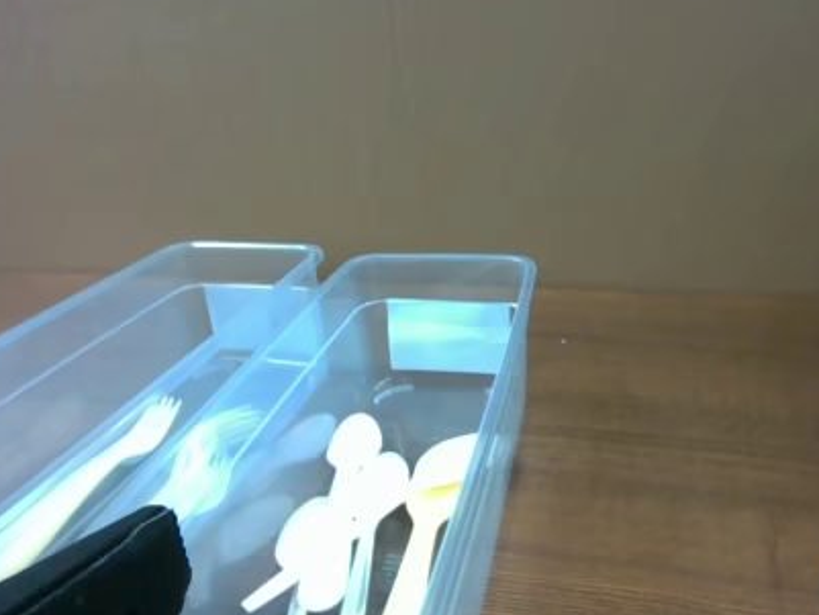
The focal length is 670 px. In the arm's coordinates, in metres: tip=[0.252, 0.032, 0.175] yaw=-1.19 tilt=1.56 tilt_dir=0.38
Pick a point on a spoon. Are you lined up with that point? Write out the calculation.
Spoon: pixel (442, 464)
Going straight down, the gripper lands: below the image
Gap right in the image: about -0.045 m
Gap up in the image: about 0.235 m
Image right, in the arm's axes = (cos(yaw), sin(yaw)) = (cos(-1.19), sin(-1.19)) = (0.372, -0.928)
Image up, in the arm's axes = (-sin(yaw), cos(yaw)) = (0.928, 0.372)
Move = gap right * image right + gap up * image up = -0.045 * (0.372, -0.928) + 0.235 * (0.928, 0.372) = (0.201, 0.129) m
New position = tip + move = (0.252, 0.032) + (0.201, 0.129) = (0.453, 0.161) m
Distance to move = sqrt(0.201^2 + 0.129^2) = 0.239 m
Lined up (within 0.02 m)? 0.239 >= 0.02, so no
